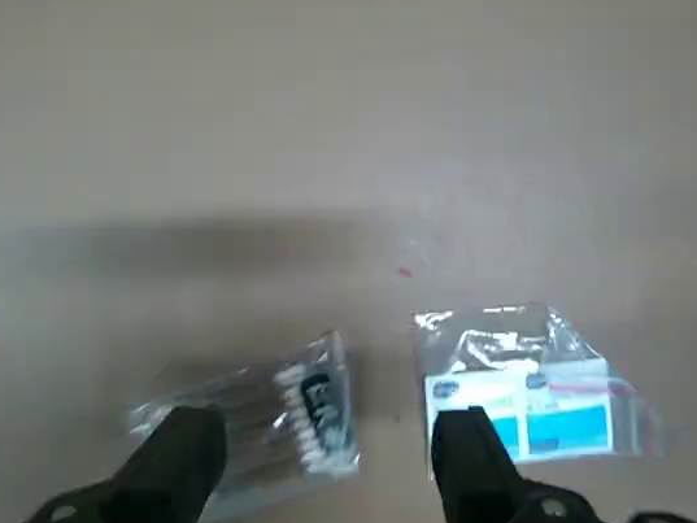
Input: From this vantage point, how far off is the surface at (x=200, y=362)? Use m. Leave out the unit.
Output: 0.27
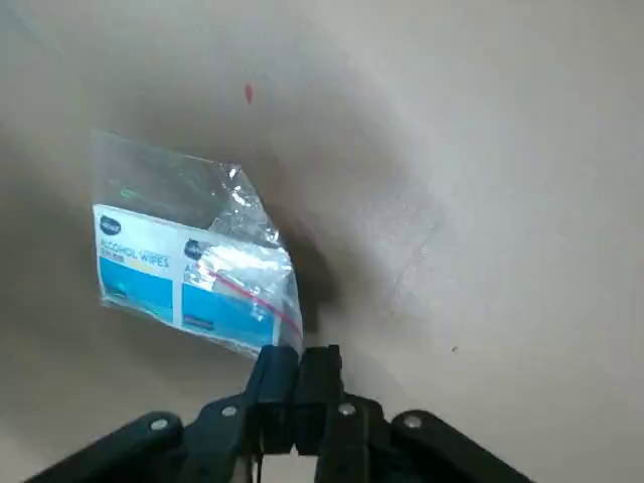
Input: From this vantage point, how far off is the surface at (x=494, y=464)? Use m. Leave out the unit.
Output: 0.08
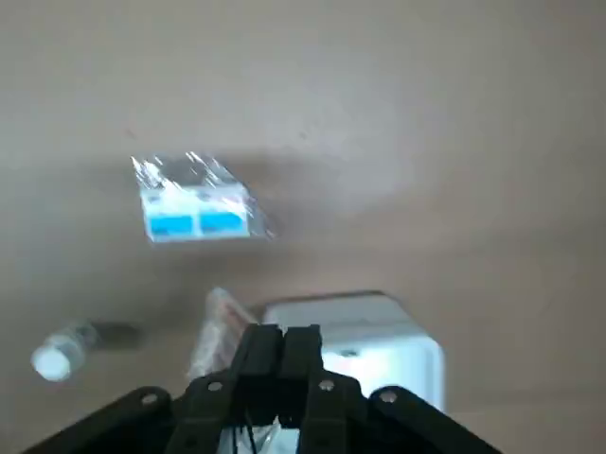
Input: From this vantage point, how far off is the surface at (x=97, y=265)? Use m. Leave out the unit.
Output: 0.37
